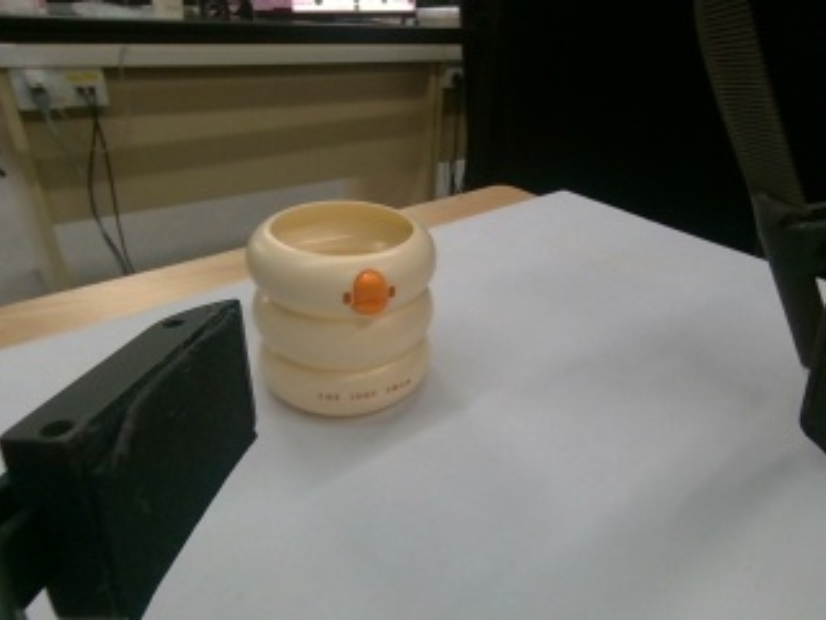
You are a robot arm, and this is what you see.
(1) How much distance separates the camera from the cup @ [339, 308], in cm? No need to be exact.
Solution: Approximately 28 centimeters.
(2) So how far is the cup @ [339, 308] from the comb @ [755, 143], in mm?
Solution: Just about 208 millimeters.
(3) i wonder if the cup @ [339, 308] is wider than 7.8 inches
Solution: No.
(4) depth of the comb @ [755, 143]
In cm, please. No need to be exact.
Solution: 25 centimeters or so.
